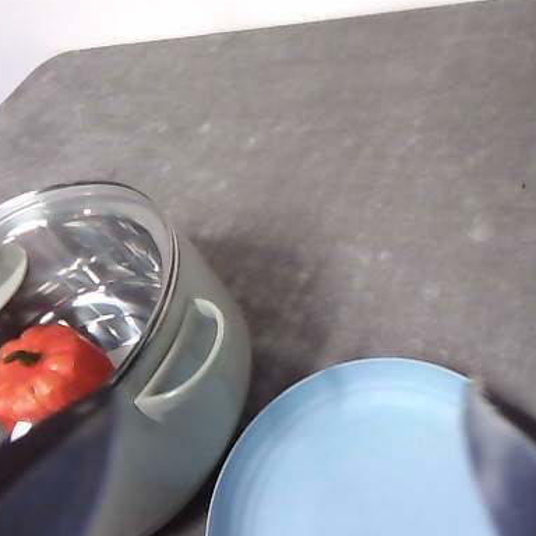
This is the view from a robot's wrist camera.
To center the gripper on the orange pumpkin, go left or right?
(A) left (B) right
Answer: A
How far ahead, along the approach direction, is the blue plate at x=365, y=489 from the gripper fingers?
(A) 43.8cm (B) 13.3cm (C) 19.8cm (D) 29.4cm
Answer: C
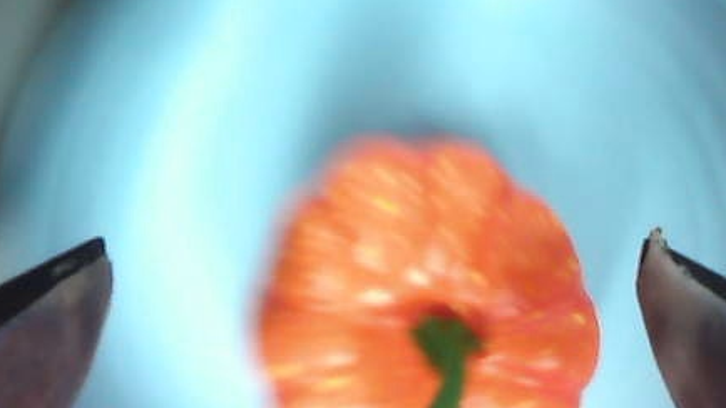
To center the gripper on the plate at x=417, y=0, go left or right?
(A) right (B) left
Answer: A
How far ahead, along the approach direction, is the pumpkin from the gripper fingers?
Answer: 1.1cm.
